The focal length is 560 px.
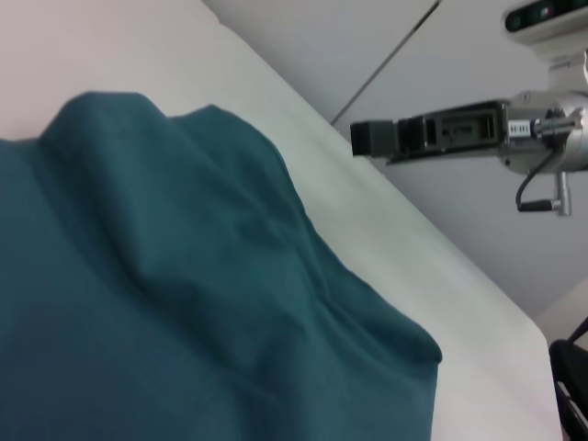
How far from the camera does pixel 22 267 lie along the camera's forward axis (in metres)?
0.229

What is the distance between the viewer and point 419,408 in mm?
350

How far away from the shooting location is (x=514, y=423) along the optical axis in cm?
43.9

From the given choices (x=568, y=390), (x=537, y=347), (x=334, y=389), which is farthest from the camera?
(x=568, y=390)

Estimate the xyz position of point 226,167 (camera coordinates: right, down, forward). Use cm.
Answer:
(-4.1, -3.8, 37.1)

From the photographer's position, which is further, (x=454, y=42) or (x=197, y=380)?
(x=454, y=42)

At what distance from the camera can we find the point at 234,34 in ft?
2.512

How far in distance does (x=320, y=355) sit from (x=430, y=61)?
0.515 m

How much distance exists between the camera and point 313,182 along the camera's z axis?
1.786 ft

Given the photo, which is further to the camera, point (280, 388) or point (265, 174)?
point (265, 174)

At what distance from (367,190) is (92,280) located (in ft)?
1.434

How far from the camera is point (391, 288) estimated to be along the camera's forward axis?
1.559ft

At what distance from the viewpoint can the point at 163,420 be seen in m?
0.223

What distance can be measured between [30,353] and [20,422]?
0.027m

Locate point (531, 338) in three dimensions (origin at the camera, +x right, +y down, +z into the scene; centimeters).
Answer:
(27.4, 12.9, 63.8)

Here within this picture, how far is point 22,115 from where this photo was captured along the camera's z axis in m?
0.311

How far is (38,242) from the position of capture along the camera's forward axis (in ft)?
0.799

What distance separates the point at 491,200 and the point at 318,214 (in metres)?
0.335

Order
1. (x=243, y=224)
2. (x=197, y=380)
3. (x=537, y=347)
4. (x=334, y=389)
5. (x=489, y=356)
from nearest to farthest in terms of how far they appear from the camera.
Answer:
1. (x=197, y=380)
2. (x=334, y=389)
3. (x=243, y=224)
4. (x=489, y=356)
5. (x=537, y=347)

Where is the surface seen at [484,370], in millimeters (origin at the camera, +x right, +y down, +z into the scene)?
(166, 124, 479)

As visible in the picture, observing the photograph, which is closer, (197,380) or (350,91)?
(197,380)

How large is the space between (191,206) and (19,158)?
9.5 centimetres

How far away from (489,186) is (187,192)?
507mm
